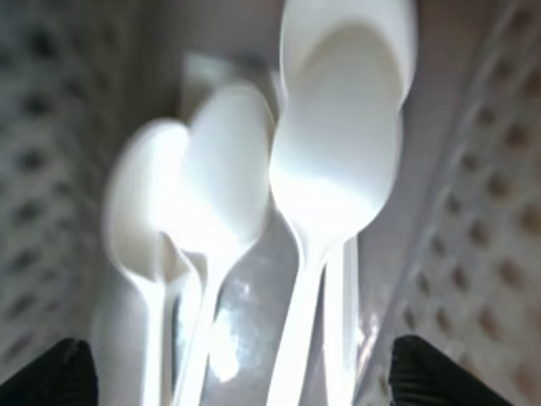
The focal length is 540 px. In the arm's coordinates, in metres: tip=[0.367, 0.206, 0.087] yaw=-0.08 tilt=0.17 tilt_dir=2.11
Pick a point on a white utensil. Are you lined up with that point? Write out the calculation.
White utensil: pixel (217, 223)
Where the gripper would land: (258, 220)
Offset right in the image ≈ -0.013 m
Offset up in the image ≈ 0.000 m
Image right, in the arm's axes = (cos(yaw), sin(yaw)) = (cos(-0.08), sin(-0.08)) = (0.997, -0.080)
Image up, in the arm's axes = (-sin(yaw), cos(yaw)) = (0.080, 0.997)
Move = offset right * image right + offset up * image up = -0.013 * (0.997, -0.080) + 0.000 * (0.080, 0.997) = (-0.013, 0.001) m
New position = tip + move = (0.367, 0.206) + (-0.013, 0.001) = (0.354, 0.207) m
Distance to move = sqrt((-0.013)^2 + 0.001^2) = 0.013 m
Lined up (within 0.02 m)? 0.013 < 0.02, so yes
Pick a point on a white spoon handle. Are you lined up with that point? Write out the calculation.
White spoon handle: pixel (292, 360)
Where the gripper would land: (258, 220)
Offset right in the image ≈ 0.013 m
Offset up in the image ≈ -0.063 m
Image right, in the arm's axes = (cos(yaw), sin(yaw)) = (cos(-0.08), sin(-0.08)) = (0.997, -0.080)
Image up, in the arm's axes = (-sin(yaw), cos(yaw)) = (0.080, 0.997)
Move = offset right * image right + offset up * image up = 0.013 * (0.997, -0.080) + (-0.063) * (0.080, 0.997) = (0.008, -0.064) m
New position = tip + move = (0.367, 0.206) + (0.008, -0.064) = (0.375, 0.142) m
Distance to move = sqrt(0.008^2 + (-0.064)^2) = 0.064 m
Lined up (within 0.02 m)? 0.064 >= 0.02, so no
